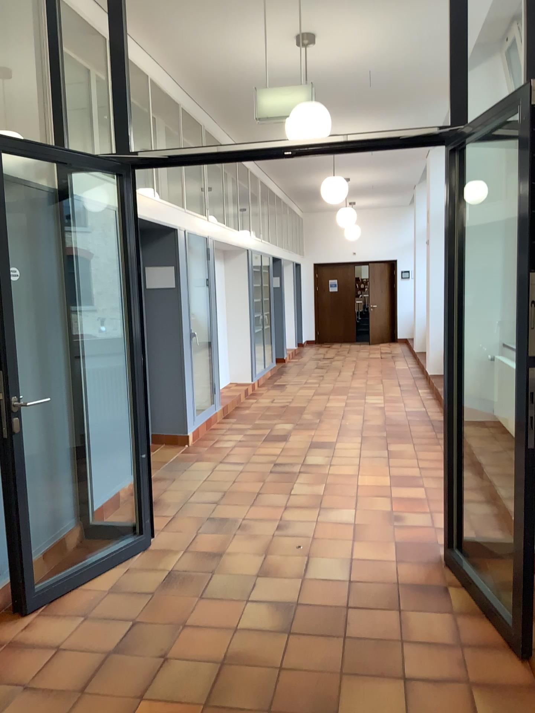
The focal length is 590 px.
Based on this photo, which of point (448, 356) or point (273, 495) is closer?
point (448, 356)

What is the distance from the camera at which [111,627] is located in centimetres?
274

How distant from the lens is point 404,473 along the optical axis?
4762mm

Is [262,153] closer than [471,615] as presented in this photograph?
No

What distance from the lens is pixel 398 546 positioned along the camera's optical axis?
3467 mm

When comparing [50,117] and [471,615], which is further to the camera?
[50,117]

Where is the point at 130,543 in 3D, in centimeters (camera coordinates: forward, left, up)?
(348, 79, -114)

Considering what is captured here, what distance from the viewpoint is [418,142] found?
3152mm

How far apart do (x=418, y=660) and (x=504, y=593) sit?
62 cm

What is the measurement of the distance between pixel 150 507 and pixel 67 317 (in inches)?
51.1

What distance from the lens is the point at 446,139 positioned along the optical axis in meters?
3.07

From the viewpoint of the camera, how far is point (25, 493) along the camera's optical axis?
288cm

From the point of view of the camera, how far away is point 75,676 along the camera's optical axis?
2.40 meters

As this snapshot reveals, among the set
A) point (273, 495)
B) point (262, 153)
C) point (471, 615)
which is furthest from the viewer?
point (273, 495)

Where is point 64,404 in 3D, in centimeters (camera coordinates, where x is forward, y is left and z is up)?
(361, 123, -34)

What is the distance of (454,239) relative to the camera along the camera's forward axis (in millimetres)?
3090

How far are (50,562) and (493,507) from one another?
2.83 meters

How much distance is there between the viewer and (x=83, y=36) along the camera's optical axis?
425 cm

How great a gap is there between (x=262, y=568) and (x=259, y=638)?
0.64 metres

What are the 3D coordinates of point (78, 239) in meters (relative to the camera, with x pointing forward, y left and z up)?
(3.75, 1.19, 0.69)

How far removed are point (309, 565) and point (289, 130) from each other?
94.8 inches

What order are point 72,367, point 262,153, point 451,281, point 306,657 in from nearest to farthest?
point 306,657 → point 451,281 → point 262,153 → point 72,367

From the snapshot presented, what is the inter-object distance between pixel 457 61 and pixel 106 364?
2.87 metres
